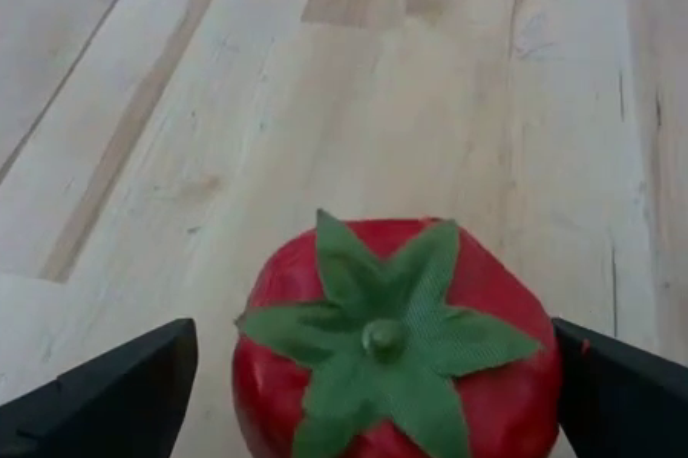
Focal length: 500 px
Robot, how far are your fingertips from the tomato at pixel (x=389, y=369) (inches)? 1.1 inches, roughly.
